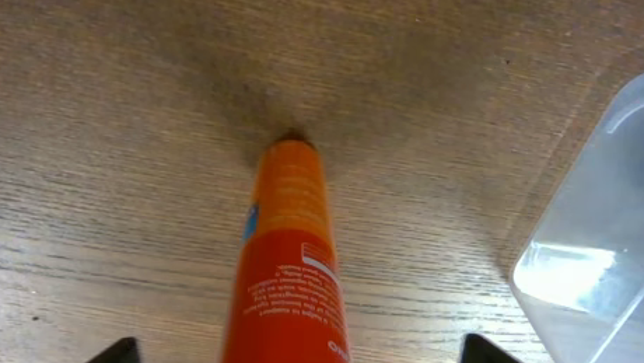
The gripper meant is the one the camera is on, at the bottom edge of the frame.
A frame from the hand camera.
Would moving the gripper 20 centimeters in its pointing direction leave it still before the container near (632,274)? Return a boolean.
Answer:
false
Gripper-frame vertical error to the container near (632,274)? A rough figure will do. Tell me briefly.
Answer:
Shift 6 centimeters down.
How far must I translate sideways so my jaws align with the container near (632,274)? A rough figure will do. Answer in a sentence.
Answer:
The lateral shift required before the jaws line up with the container near (632,274) is 16 centimeters right.
